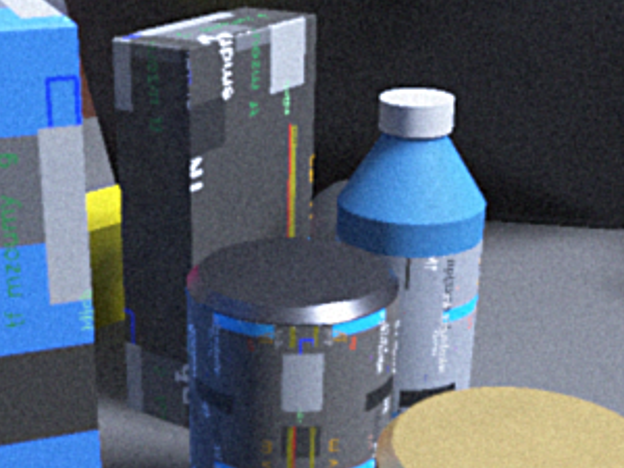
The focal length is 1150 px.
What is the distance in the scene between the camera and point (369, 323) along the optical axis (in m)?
0.378

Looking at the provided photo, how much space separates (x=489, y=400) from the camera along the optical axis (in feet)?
1.030

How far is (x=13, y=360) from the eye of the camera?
1.092ft

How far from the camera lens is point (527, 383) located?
0.566 metres

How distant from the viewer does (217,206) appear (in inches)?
19.25

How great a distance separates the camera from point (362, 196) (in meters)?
0.485

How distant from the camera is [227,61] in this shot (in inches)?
18.70

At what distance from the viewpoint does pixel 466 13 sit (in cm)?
66.8

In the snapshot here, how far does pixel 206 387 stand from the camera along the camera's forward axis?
0.389m
